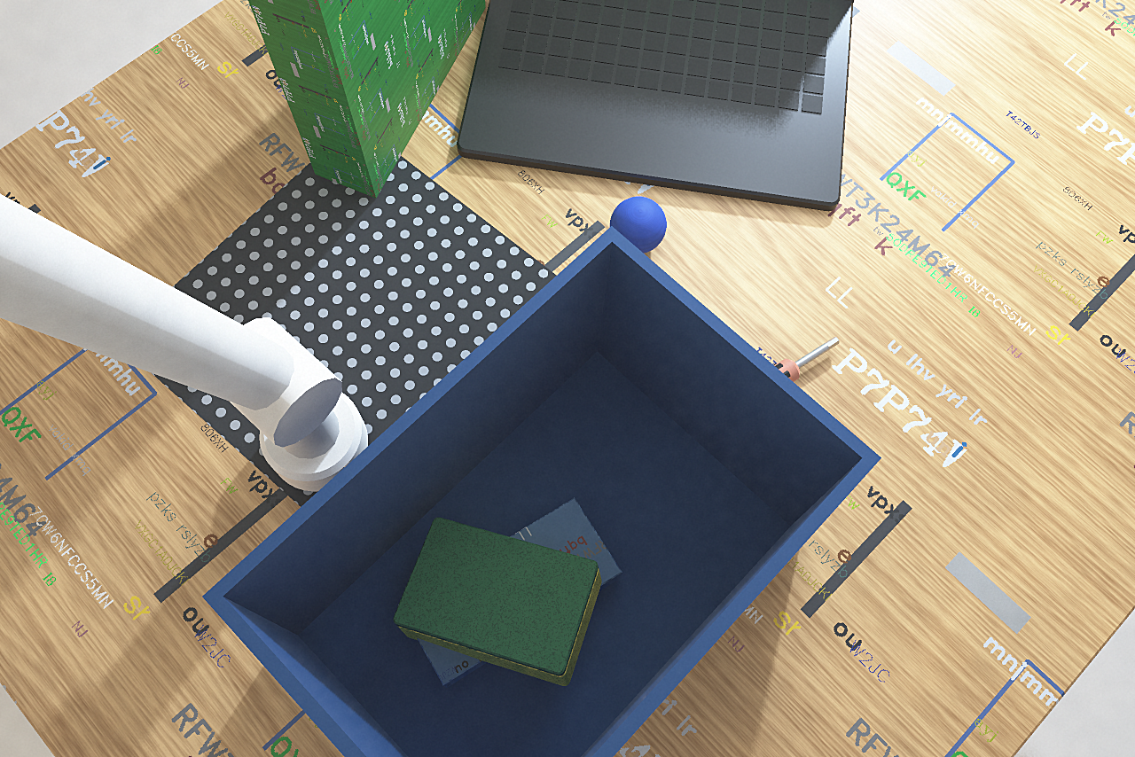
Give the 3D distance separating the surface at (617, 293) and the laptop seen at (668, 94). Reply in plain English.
From the surface at (617, 293) to the laptop seen at (668, 94) it is 25.5 centimetres.
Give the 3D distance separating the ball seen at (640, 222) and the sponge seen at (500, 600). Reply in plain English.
From the ball seen at (640, 222) to the sponge seen at (500, 600) it is 29.2 centimetres.
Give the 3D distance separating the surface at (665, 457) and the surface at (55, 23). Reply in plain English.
From the surface at (665, 457) to the surface at (55, 23) it is 182.7 centimetres.
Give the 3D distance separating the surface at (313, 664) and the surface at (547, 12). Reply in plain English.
From the surface at (313, 664) to the surface at (547, 12) it is 54.6 centimetres.
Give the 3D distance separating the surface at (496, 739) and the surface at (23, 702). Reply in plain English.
From the surface at (496, 739) to the surface at (23, 702) it is 30.5 centimetres.
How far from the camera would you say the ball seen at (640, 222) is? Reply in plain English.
The distance between the lens and the ball seen at (640, 222) is 73.6 centimetres.
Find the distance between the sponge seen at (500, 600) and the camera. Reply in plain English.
Judging by eye, the sponge seen at (500, 600) is 62.1 centimetres from the camera.
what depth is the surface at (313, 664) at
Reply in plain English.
The surface at (313, 664) has a depth from the camera of 60.4 centimetres.
